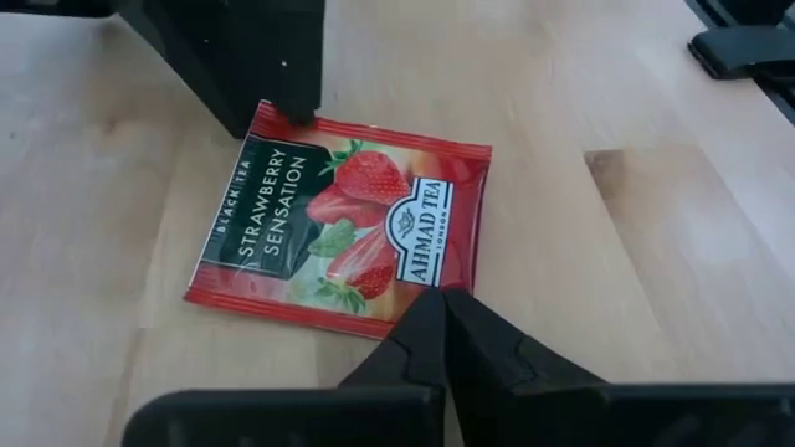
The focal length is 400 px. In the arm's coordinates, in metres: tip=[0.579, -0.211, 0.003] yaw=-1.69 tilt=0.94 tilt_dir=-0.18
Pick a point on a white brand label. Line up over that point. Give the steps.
White brand label: at (424, 234)
Spot straight below the gripper: (438, 297)
Error right in the picture ≈ -0.004 m
Error up in the picture ≈ 0.016 m
Picture right, in the arm's axes = (cos(yaw), sin(yaw)) = (cos(-1.69), sin(-1.69)) = (-0.119, -0.993)
Picture up, in the arm's axes = (-sin(yaw), cos(yaw)) = (0.993, -0.119)
Move = error right × picture right + error up × picture up = -0.004 × (-0.119, -0.993) + 0.016 × (0.993, -0.119) = (0.016, 0.002) m
Goal = tip + move = (0.579, -0.211) + (0.016, 0.002) = (0.595, -0.209) m
Distance to move = √(0.016² + 0.002²) = 0.016 m
Already lined up (within 0.02 m)? 0.016 < 0.02, so yes
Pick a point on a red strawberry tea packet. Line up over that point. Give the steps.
Red strawberry tea packet: at (342, 224)
Spot straight below the gripper: (438, 297)
Error right in the picture ≈ -0.027 m
Error up in the picture ≈ 0.018 m
Picture right, in the arm's axes = (cos(yaw), sin(yaw)) = (cos(-1.69), sin(-1.69)) = (-0.119, -0.993)
Picture up, in the arm's axes = (-sin(yaw), cos(yaw)) = (0.993, -0.119)
Move = error right × picture right + error up × picture up = -0.027 × (-0.119, -0.993) + 0.018 × (0.993, -0.119) = (0.021, 0.025) m
Goal = tip + move = (0.579, -0.211) + (0.021, 0.025) = (0.600, -0.186) m
Distance to move = √(0.021² + 0.025²) = 0.033 m
Already lined up (within 0.02 m)? 0.033 ≥ 0.02, so no
